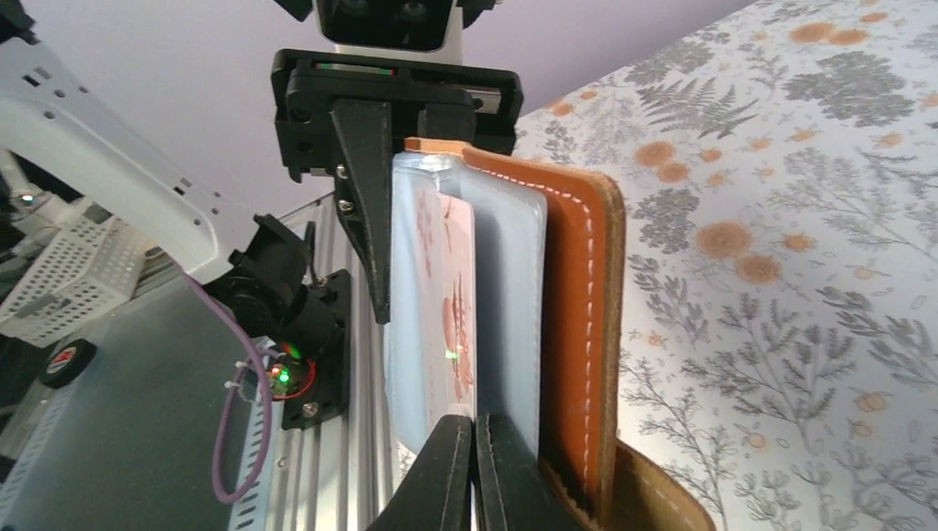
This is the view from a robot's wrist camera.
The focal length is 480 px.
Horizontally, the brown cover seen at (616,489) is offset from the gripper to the right.
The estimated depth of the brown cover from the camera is 3 in.
